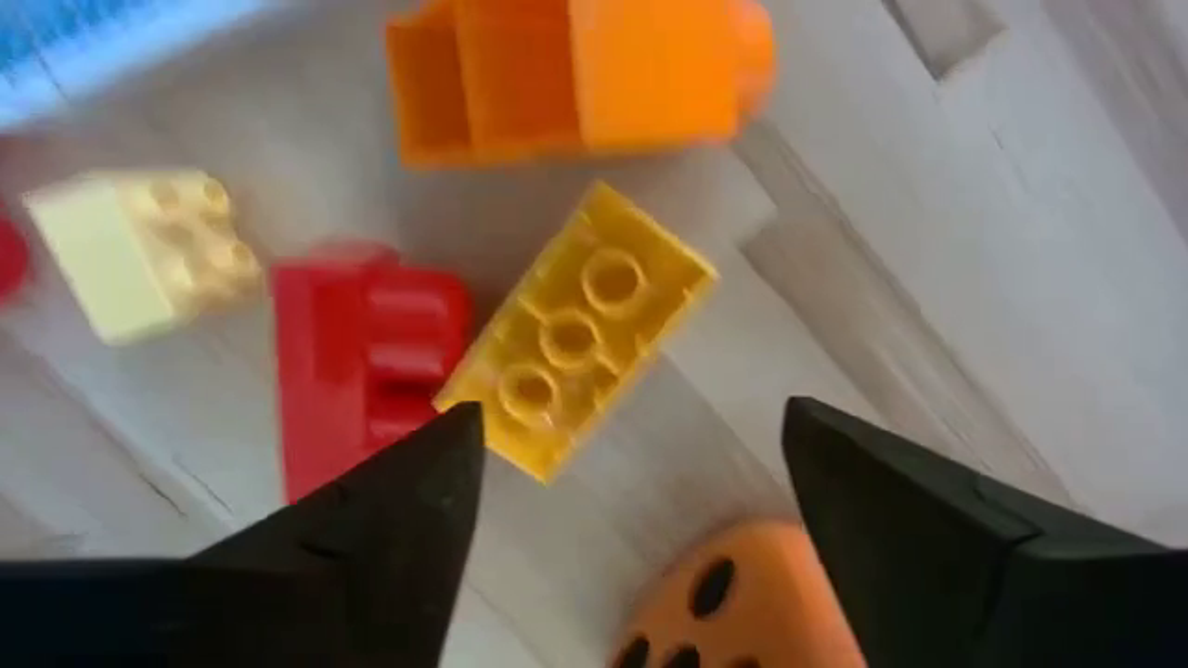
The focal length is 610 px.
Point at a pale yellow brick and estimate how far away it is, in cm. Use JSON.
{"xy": [142, 260], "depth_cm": 12.6}
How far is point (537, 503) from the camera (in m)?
0.17
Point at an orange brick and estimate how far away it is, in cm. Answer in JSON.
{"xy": [578, 69], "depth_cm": 8.6}
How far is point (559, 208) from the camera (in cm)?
14.9
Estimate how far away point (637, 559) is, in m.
0.18
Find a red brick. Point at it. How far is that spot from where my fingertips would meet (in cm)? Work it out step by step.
Where the fingertips would meet: at (649, 434), depth: about 10.9 cm
Red brick: at (353, 379), depth: about 13.2 cm
Forward = object depth - fingertip depth = 13.2 - 10.9 = 2.3 cm
Right of the fingertips: about -6.2 cm
Down from the fingertips: about -0.8 cm
Straight-line distance = sqrt(forward^2 + right^2 + down^2) = sqrt(2.3^2 + (-6.2)^2 + (-0.8)^2) = 6.7 cm
